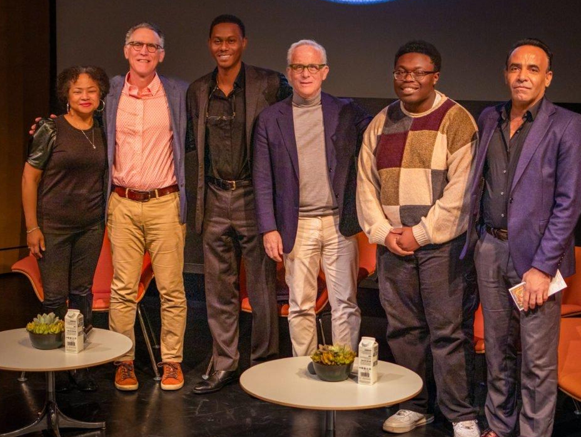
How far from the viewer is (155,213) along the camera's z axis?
4462 millimetres

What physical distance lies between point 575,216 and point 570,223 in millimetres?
38

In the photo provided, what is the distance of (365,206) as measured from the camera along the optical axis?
393cm

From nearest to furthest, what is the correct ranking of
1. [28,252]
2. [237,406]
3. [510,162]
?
[510,162], [237,406], [28,252]

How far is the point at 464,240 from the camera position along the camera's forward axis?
3841 mm

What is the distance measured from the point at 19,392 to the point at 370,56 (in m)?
3.21

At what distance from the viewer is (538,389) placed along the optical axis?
11.5 feet

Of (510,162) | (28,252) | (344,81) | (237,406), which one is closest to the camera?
(510,162)

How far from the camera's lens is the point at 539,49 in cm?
345

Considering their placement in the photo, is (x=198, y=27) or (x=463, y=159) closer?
(x=463, y=159)

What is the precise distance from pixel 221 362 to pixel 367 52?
8.15 feet

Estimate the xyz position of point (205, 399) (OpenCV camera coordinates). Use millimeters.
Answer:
(-465, 986, 4432)

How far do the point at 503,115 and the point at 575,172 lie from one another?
0.44 m

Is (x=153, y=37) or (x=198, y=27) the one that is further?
(x=198, y=27)

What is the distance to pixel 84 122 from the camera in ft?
14.4

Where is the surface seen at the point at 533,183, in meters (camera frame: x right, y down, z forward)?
(1.03, -0.15, 3.41)

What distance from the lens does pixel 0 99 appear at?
7386 millimetres

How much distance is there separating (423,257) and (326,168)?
2.28 ft

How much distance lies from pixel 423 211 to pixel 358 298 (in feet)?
8.51

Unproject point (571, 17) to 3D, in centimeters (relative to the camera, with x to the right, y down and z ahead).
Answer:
(182, -130, 523)

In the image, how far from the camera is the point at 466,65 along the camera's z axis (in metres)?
5.52

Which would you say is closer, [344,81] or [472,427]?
[472,427]

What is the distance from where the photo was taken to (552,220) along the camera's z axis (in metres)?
3.39
